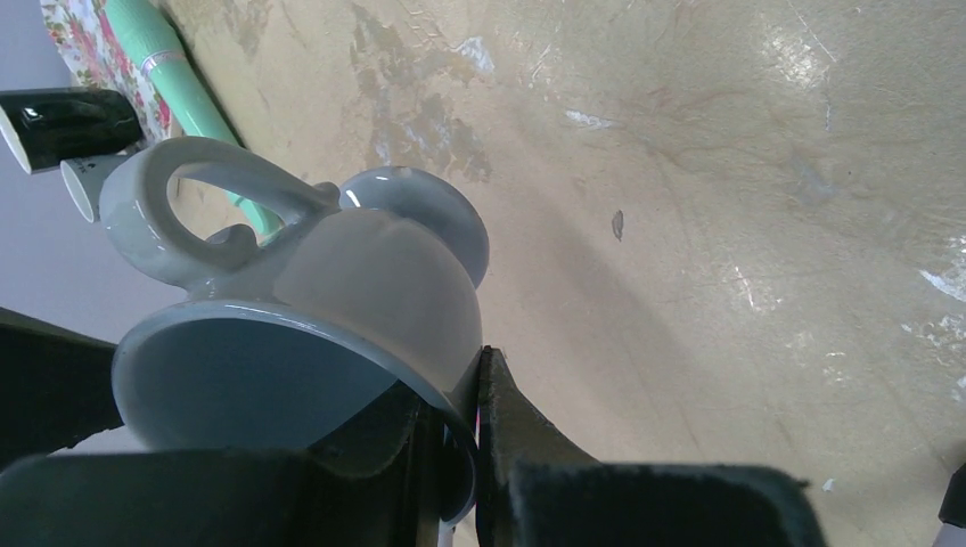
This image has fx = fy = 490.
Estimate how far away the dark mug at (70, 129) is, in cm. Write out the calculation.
Physical span ≈ 7.6 cm
Edge pixels: (68, 88), (72, 158)
Apparent span = √((72 - 68)² + (158 - 88)²) = 70 px
Depth = focal length × physical span / apparent span = 490 × 7.6 / 70 = 53.2 cm
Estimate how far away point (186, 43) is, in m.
0.436
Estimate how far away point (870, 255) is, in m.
0.173
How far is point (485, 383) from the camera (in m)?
0.110
